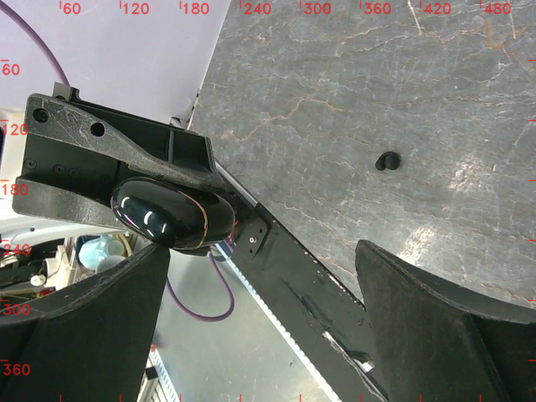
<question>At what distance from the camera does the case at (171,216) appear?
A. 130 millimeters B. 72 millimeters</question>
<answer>A.</answer>
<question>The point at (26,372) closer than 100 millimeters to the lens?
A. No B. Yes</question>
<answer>B.</answer>
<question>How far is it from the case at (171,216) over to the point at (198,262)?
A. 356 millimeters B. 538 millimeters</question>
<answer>B.</answer>
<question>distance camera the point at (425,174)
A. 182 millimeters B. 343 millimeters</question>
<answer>B.</answer>
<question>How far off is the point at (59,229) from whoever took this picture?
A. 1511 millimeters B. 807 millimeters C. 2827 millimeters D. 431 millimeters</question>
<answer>D.</answer>
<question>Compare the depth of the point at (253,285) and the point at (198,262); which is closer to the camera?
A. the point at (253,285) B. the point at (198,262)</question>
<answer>A.</answer>
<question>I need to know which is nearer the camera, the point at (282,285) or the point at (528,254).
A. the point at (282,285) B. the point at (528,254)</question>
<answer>B.</answer>
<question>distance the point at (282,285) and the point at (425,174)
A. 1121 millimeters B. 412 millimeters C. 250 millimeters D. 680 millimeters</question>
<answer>C.</answer>
